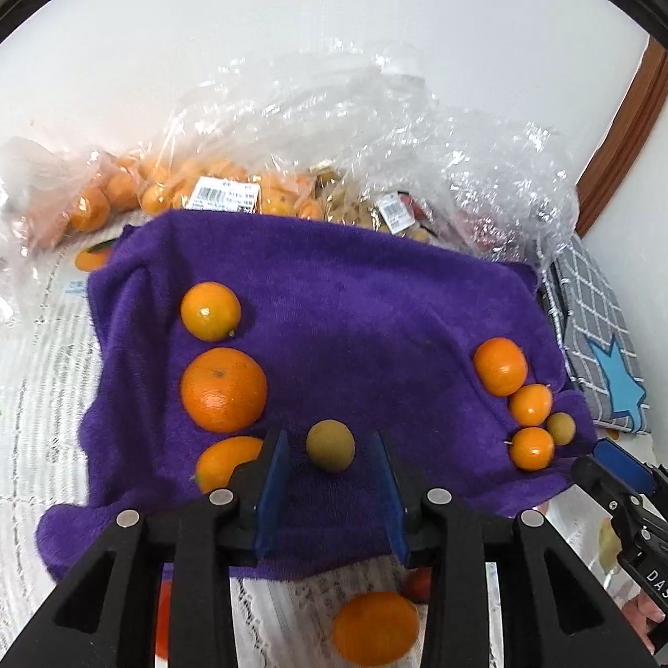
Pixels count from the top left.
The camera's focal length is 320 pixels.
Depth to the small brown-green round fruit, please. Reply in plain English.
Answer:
The distance between the lens and the small brown-green round fruit is 0.145 m.
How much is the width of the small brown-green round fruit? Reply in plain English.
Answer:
To grasp the small brown-green round fruit, the gripper must open about 0.023 m.
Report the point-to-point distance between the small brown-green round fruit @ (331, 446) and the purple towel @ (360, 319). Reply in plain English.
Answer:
The 3D distance between the small brown-green round fruit and the purple towel comes to 0.105 m.
